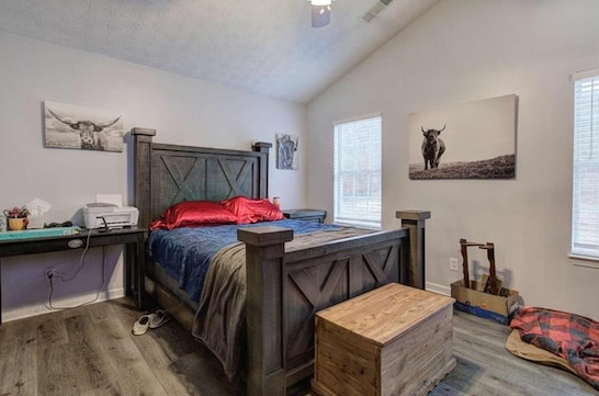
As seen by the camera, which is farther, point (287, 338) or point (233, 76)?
point (233, 76)

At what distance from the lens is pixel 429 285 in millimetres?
3466

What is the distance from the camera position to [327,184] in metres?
4.56

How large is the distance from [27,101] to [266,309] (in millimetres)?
2869

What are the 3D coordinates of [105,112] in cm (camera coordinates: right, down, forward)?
(-194, -86, 301)

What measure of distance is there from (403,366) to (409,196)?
2.30m

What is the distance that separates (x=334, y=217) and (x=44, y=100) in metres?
3.54

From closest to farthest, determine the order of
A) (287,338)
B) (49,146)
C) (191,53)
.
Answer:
(287,338), (49,146), (191,53)

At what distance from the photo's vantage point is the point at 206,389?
1812 millimetres

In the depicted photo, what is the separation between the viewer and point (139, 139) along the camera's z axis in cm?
312

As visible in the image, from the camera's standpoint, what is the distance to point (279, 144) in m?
4.49

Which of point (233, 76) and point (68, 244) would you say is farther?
point (233, 76)

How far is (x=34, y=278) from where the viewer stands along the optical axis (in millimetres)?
2725

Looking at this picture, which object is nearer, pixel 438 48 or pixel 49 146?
pixel 49 146

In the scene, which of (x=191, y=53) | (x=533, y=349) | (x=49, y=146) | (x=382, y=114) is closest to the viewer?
(x=533, y=349)

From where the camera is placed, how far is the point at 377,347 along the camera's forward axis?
147cm

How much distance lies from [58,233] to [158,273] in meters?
0.86

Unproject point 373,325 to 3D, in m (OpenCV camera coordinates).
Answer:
(0.39, 0.66, 1.63)

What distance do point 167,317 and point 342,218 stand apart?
2573 millimetres

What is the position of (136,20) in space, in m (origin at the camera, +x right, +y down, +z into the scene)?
(-1.46, -1.60, 2.68)

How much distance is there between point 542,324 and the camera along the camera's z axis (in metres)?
2.44

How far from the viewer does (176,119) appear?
3.52 metres

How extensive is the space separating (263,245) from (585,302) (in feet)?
9.01
